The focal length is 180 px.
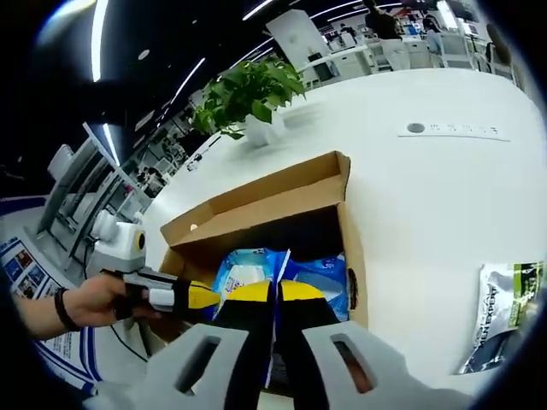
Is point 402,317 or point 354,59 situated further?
point 354,59

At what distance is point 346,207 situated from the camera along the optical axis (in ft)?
0.481

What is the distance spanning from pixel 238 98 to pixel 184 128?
5865 millimetres

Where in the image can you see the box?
[256,213]

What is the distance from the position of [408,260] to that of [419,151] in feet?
0.649

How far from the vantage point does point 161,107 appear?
440.5 centimetres

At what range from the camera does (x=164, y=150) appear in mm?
4894

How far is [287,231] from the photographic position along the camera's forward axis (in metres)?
0.186

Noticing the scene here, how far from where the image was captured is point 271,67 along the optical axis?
41.5cm

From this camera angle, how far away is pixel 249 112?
472 mm

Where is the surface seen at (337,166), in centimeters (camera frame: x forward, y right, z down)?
(27.9, 10.3, -5.9)

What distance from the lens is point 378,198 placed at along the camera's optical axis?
0.228m

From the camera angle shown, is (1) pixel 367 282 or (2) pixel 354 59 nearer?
(1) pixel 367 282

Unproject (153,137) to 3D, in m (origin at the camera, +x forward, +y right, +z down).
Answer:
(4.628, -3.928, -2.114)

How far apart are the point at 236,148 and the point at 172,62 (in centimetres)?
447.4

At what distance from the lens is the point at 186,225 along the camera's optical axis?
33.0cm

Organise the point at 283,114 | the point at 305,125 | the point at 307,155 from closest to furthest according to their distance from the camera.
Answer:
the point at 307,155
the point at 305,125
the point at 283,114

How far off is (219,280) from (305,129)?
0.470 meters
